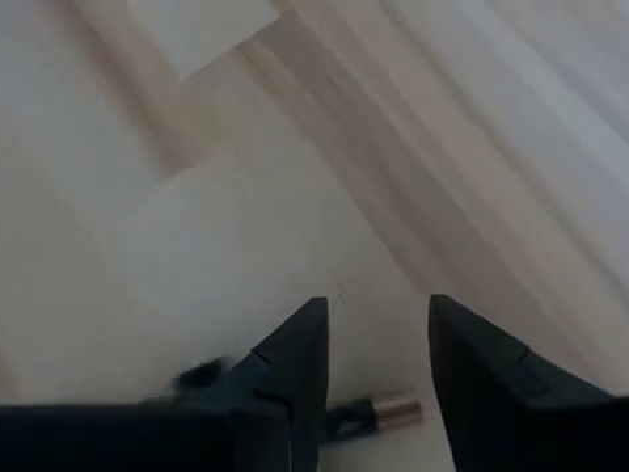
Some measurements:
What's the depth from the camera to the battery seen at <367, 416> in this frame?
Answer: roughly 4.7 in
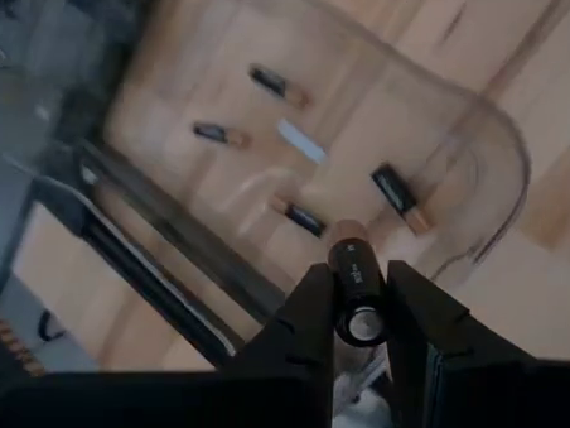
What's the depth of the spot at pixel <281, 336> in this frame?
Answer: roughly 2.6 in
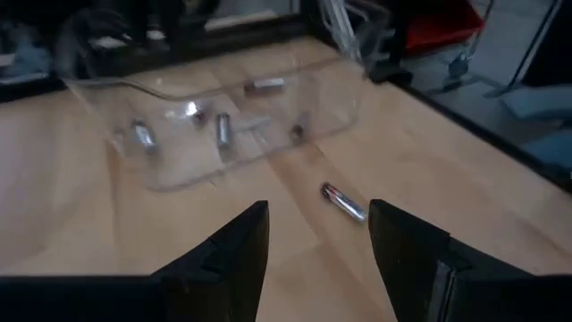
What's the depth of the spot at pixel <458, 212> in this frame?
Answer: roughly 8.7 in
